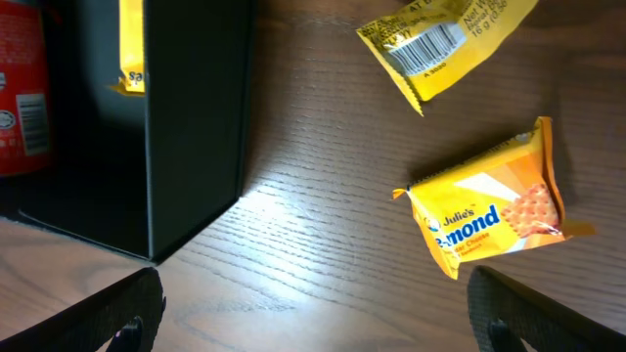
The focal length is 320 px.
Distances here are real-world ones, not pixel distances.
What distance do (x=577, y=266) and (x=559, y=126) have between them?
7.9 centimetres

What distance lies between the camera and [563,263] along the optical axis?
6.78 inches

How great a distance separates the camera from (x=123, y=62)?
168 mm

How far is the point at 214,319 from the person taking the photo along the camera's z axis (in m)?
0.25

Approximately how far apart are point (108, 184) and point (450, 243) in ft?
0.67

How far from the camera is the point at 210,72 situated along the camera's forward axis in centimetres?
14.8

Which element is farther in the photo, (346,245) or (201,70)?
(346,245)

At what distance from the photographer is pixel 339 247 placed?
20.4 centimetres

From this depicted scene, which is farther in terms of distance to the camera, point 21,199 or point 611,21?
point 21,199

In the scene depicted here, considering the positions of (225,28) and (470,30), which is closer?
(470,30)

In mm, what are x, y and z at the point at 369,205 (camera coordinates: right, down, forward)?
(35, 19, 190)

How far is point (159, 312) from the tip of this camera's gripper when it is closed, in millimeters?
47

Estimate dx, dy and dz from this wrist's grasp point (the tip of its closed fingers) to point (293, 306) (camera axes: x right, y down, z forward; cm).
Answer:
(-1.1, 6.0, 13.2)

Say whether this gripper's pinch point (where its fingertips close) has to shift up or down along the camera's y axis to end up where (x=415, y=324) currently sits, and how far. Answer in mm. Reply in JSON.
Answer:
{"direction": "down", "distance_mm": 63}

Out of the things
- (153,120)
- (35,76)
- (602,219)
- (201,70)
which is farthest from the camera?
(35,76)

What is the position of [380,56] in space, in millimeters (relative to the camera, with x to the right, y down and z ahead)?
(30, -50, 134)

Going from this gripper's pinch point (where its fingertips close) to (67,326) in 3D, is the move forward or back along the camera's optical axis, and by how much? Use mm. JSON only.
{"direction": "back", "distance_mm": 30}

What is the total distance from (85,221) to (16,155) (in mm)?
85

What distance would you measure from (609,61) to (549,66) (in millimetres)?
23

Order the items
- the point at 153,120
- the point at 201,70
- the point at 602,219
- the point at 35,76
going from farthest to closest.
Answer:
the point at 35,76
the point at 602,219
the point at 201,70
the point at 153,120

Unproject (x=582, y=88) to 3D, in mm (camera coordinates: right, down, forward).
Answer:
(128, -40, 147)

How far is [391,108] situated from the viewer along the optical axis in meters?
0.17

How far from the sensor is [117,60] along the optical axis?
201 millimetres

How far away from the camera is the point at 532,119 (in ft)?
0.51

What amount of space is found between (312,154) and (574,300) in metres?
0.17

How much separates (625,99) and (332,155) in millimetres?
140

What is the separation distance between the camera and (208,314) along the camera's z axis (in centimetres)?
24.9
